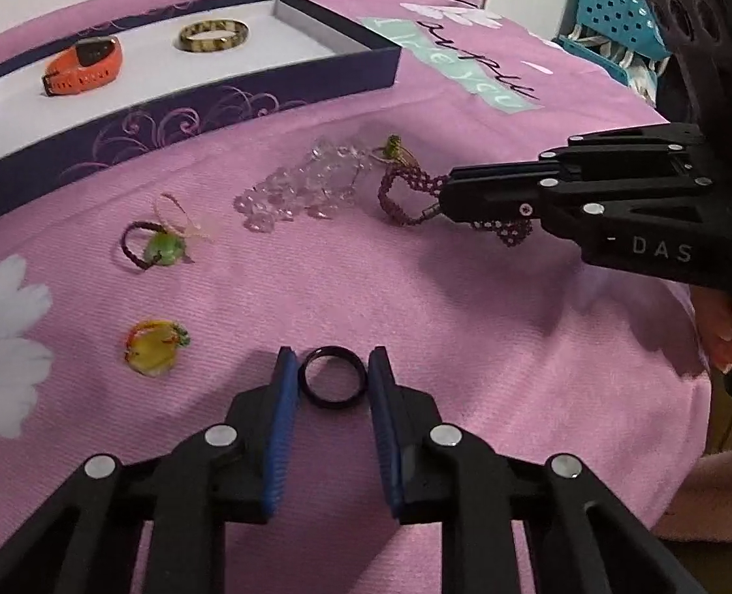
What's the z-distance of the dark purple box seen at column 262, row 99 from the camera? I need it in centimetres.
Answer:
approximately 20.6 cm
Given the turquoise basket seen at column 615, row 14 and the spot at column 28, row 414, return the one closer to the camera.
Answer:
the spot at column 28, row 414
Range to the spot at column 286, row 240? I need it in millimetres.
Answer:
approximately 164 mm
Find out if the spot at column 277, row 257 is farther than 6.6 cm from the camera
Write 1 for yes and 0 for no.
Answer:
1
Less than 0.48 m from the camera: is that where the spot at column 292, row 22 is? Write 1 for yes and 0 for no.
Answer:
1
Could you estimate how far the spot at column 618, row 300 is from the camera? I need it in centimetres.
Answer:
approximately 17.2 cm
